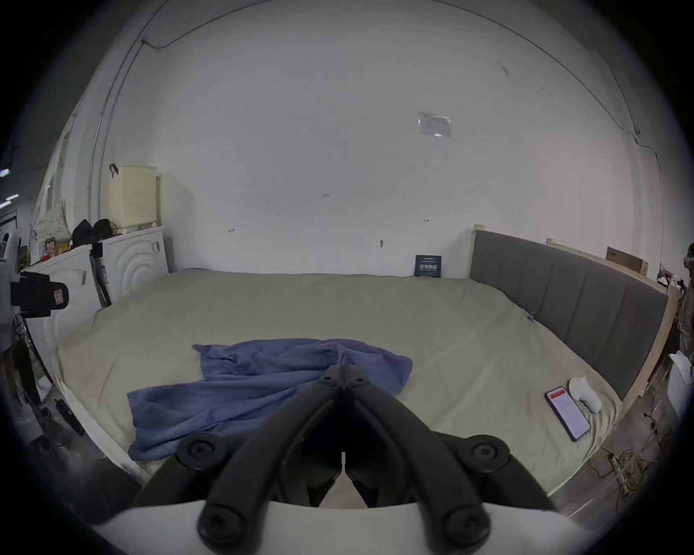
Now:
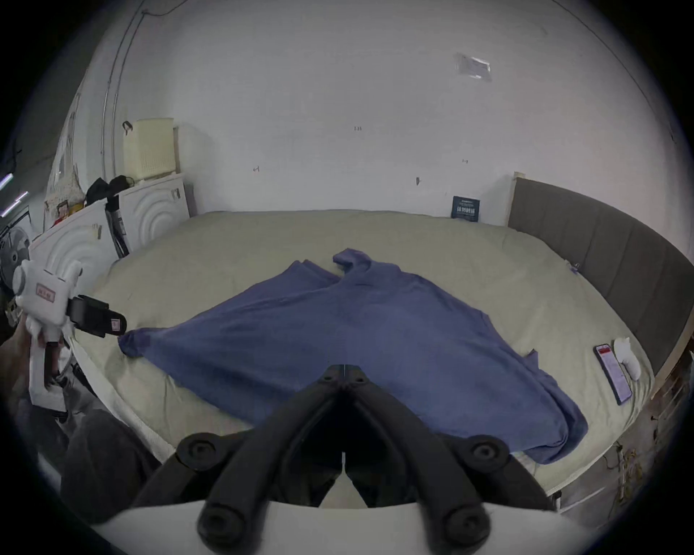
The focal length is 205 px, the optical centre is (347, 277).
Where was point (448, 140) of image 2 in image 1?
[410, 202]
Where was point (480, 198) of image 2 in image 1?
[441, 254]
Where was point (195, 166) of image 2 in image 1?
[175, 220]
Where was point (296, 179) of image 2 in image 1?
[269, 243]
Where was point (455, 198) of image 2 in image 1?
[418, 257]
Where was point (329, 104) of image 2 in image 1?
[300, 170]
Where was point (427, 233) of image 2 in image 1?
[387, 299]
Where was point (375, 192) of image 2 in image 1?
[342, 255]
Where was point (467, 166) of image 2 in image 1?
[428, 225]
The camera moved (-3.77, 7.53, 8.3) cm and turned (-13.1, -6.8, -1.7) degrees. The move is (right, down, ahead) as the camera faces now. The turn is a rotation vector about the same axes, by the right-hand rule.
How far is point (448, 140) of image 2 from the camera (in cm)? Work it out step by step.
In image 1: (410, 202)
Lens distortion: too large to triangulate
Estimated depth ≈ 86.5 cm
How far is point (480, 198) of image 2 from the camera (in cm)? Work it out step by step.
In image 1: (441, 254)
Lens distortion: too large to triangulate
Estimated depth ≈ 98.5 cm
